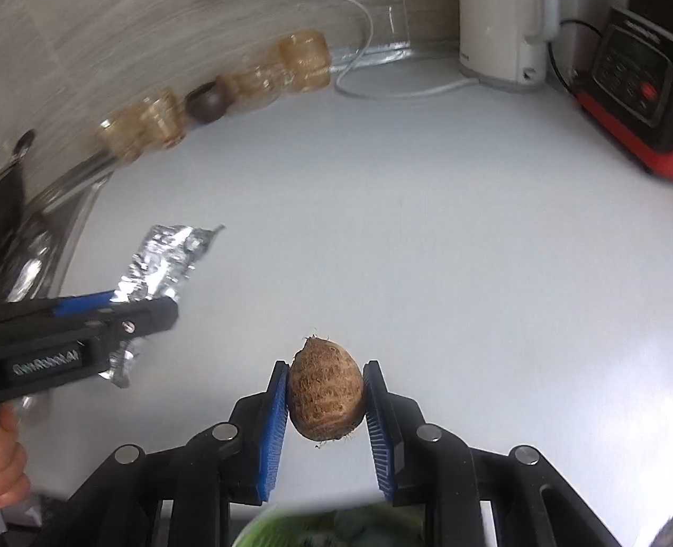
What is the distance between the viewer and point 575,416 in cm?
15.2

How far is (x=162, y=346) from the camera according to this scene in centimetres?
24.2

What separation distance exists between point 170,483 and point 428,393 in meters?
0.16

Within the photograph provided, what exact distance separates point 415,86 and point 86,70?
0.56m

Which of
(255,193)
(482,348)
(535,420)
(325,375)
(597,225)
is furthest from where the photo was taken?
(255,193)

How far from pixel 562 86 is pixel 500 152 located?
10.39 inches

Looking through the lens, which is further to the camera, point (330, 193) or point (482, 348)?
point (330, 193)

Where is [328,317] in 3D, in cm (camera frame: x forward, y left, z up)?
(22.9, 0.6, -3.1)

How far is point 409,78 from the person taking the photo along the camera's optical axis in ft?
1.44

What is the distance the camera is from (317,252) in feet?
0.87

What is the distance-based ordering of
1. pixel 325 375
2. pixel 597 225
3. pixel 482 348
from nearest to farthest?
pixel 325 375 → pixel 482 348 → pixel 597 225

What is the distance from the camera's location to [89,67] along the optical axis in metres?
0.36

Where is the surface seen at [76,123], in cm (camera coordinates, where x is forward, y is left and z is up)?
(43.1, 49.7, 30.1)

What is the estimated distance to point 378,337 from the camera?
213 mm

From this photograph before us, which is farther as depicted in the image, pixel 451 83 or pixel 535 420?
pixel 451 83

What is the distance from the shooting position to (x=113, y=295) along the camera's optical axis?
18.1 centimetres

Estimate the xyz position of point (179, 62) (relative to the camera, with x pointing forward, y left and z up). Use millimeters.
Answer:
(422, 260, 364)

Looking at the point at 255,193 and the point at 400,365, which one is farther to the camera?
the point at 255,193

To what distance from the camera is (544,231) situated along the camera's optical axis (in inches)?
9.22

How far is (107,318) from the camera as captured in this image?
0.374 ft

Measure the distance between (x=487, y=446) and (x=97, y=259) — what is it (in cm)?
45.3

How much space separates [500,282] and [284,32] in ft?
1.64

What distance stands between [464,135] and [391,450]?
1.145ft
